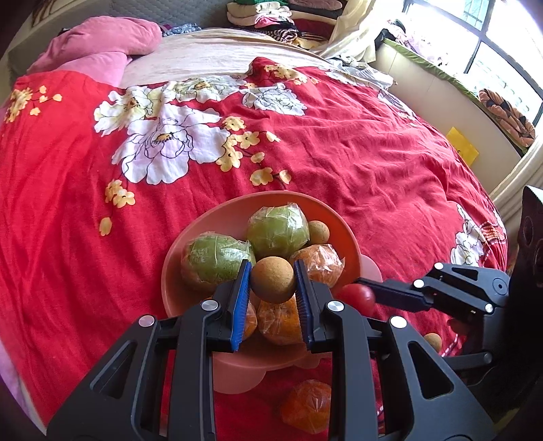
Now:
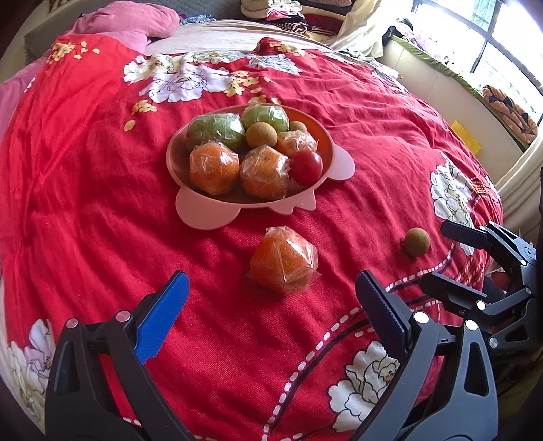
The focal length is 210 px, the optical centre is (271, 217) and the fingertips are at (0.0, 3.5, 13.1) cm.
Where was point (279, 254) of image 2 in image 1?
[309, 412]
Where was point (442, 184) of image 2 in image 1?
[460, 258]
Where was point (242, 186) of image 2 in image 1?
[262, 335]
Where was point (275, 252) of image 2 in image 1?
[305, 411]
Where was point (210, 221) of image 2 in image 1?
[239, 385]
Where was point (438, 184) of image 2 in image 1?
[456, 260]
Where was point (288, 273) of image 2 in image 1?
[317, 427]
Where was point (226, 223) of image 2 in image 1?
[254, 386]
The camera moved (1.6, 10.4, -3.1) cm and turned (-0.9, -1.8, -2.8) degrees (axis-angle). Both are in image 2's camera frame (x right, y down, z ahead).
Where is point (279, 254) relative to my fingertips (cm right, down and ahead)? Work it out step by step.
Same point in image 1: (309, 412)
Lens distortion: too large to triangulate
Estimated depth ≈ 11.4 cm
Right of the camera = (x − centre x) × depth ÷ focal length = (279 − 271) × 11.4 ÷ 210 = 0.4 cm
Down from the camera = (y − centre y) × depth ÷ focal length = (254 − 217) × 11.4 ÷ 210 = 2.0 cm
From the fingertips = (right, down, depth) − fingertips = (0.4, 2.0, 11.4) − (0.0, 3.5, 13.1) = (0.4, -1.5, -1.7) cm
Between the fingers? no
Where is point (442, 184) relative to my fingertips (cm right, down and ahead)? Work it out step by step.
Same point in image 1: (460, 258)
Lens distortion: too large to triangulate
Estimated depth ≈ 20.3 cm
Right of the camera ≈ 22.4 cm
Down from the camera ≈ -4.3 cm
From the fingertips = (right, down, depth) − fingertips = (22.4, -4.3, 20.3) − (0.0, 3.5, 13.1) = (22.4, -7.8, 7.2) cm
Between the fingers? no
